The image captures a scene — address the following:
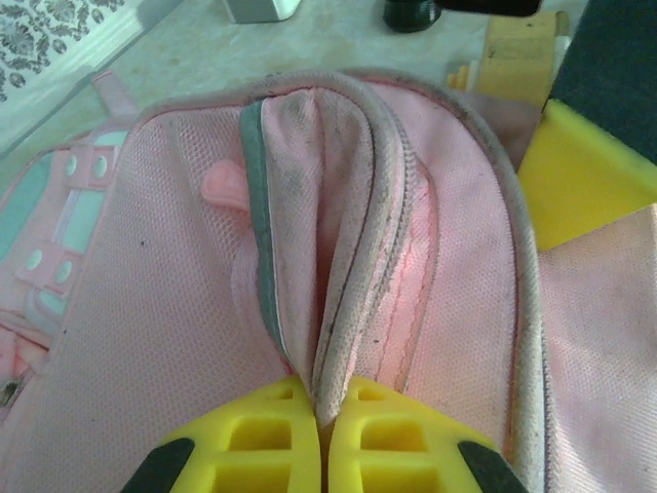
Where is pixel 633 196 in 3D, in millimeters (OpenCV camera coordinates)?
(74, -13, 94)

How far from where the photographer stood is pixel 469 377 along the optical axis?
4.30 inches

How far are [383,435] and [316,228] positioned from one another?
54 millimetres

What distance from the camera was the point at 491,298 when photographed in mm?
115

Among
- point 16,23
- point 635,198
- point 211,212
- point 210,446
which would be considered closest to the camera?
point 210,446

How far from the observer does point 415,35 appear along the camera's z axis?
0.41 m

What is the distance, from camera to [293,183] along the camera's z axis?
0.365 feet

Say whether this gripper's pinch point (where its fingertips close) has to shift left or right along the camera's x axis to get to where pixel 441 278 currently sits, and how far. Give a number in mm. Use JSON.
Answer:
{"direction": "right", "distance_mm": 35}

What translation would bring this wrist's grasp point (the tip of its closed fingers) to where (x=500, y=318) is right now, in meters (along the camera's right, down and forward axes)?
(0.049, -0.015, 0.019)

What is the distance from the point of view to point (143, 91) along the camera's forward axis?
442mm

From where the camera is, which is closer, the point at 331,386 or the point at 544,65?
the point at 331,386

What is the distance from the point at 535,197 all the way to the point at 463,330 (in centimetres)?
4.3

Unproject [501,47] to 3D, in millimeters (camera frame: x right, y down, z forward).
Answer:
(140, -157, 311)

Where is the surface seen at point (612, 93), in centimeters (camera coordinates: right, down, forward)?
(7.3, -3.9, 10.0)

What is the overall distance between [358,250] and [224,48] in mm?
449

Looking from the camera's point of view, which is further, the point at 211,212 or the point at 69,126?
the point at 69,126

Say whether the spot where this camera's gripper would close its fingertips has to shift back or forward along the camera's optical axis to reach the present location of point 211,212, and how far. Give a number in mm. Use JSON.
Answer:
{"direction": "forward", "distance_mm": 63}

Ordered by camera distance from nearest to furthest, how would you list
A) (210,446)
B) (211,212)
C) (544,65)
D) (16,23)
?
(210,446)
(211,212)
(544,65)
(16,23)

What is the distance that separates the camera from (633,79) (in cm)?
9.8

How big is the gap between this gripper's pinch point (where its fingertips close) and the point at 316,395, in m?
0.02

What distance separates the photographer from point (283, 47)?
1.434 feet

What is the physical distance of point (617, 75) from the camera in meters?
0.10

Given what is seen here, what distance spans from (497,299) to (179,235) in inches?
4.74

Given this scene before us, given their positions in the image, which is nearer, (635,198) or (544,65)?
(635,198)

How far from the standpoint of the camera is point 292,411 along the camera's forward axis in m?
0.07

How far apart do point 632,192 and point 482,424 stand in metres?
0.07

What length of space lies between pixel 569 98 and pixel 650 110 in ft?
0.06
